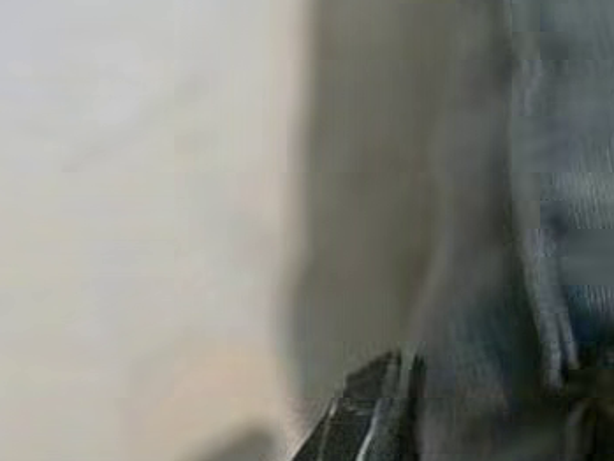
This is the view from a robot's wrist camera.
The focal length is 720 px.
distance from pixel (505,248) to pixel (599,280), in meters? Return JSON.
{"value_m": 0.015}
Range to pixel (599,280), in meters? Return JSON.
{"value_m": 0.101}
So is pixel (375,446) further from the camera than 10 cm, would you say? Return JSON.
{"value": false}
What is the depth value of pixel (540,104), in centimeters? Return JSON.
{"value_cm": 11.5}
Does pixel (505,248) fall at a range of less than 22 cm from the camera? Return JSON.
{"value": true}
